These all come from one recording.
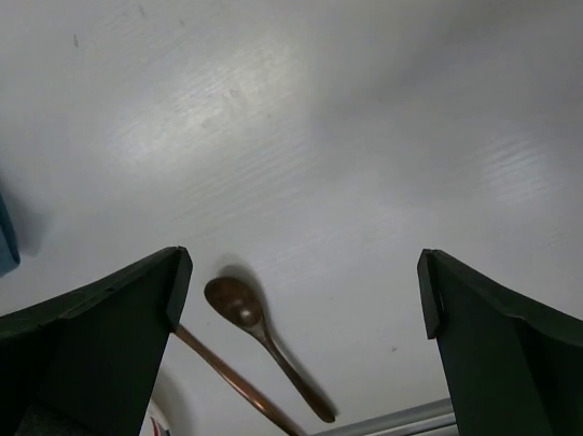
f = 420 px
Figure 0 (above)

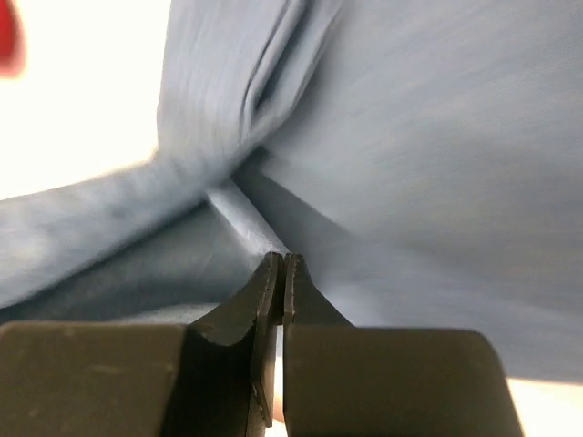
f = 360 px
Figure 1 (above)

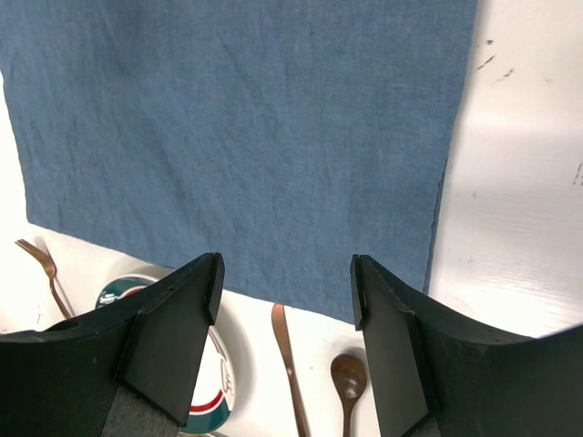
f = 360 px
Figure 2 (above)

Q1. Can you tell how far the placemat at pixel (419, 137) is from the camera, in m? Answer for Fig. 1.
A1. Estimated at 0.142 meters.

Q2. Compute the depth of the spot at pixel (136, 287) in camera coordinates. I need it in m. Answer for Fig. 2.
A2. Depth: 0.386 meters.

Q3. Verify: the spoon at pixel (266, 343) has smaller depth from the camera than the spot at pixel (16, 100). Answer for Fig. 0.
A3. No.

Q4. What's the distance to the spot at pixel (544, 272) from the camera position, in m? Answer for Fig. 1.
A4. I'd estimate 0.138 meters.

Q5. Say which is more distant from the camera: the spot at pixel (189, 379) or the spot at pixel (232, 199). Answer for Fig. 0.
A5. The spot at pixel (189, 379) is further.

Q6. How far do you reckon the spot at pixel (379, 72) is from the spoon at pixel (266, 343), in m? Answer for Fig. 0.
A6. About 0.206 meters apart.

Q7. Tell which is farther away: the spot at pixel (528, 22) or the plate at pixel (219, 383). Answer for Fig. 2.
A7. It would be the plate at pixel (219, 383).

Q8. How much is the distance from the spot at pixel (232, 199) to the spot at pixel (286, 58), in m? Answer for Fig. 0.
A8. About 0.096 meters, straight-line.

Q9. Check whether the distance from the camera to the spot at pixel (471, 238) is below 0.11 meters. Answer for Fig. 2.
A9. No.

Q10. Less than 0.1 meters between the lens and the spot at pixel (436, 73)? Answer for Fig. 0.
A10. No.

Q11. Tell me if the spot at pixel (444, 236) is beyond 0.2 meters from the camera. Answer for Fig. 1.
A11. No.

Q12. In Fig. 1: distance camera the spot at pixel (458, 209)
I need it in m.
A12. I'd say 0.144 meters.

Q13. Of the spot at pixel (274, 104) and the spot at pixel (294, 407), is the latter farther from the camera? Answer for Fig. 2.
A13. Yes.

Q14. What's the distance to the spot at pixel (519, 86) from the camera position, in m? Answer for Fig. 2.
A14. Roughly 0.209 meters from the viewpoint.

